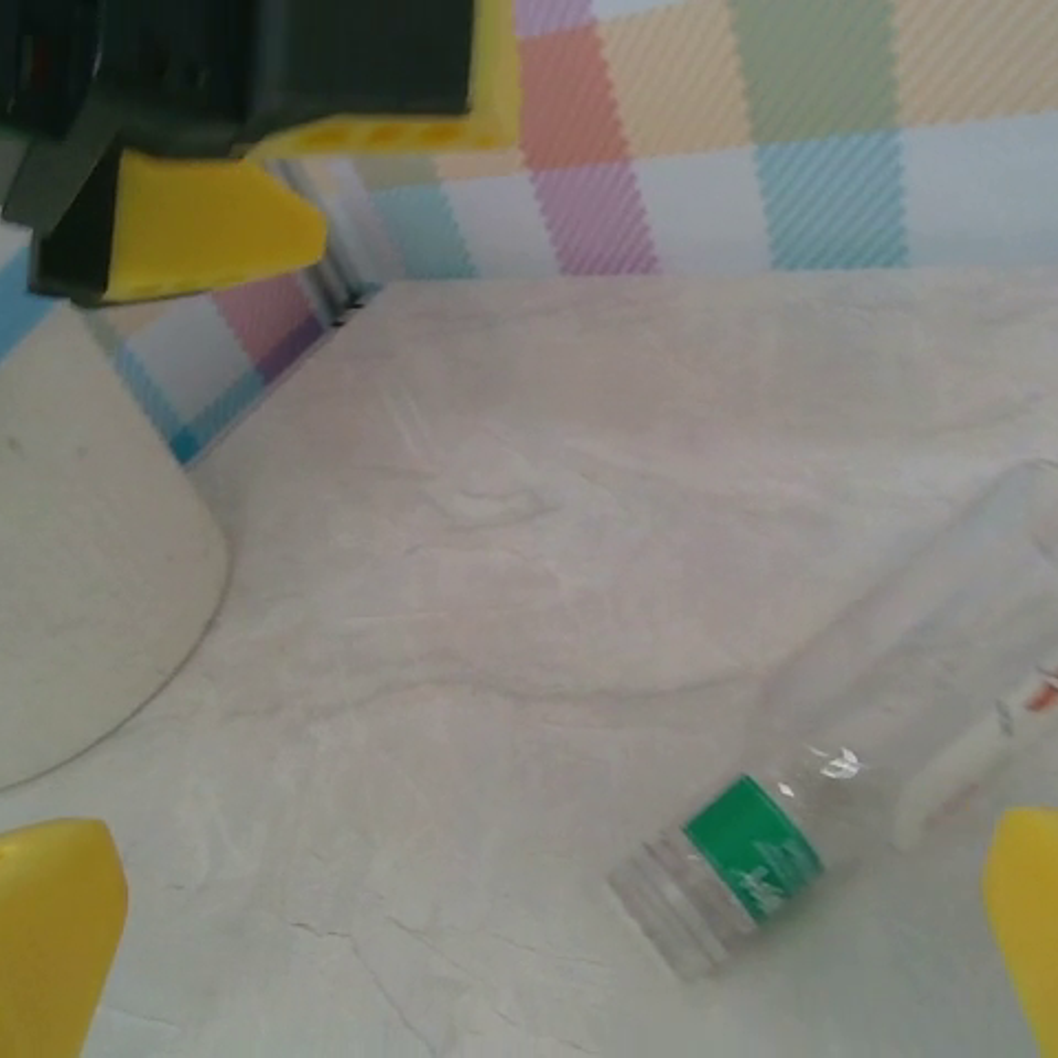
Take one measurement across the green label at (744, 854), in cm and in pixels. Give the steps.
Real size: about 2.6 cm
Edge pixels: (718, 875), (789, 820)
Apparent size = sqrt((789 - 718)^2 + (875 - 820)^2) = 90 px
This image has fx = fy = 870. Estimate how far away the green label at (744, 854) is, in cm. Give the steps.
Distance from the camera = focal length * real size / apparent size = 870 * 2.6 / 90 = 25.1 cm
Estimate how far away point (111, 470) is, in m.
0.435
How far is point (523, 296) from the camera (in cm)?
66.8
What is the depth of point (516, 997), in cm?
28.9
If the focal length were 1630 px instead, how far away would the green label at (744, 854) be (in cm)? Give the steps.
Distance from the camera = focal length * real size / apparent size = 1630 * 2.6 / 90 = 47.1 cm
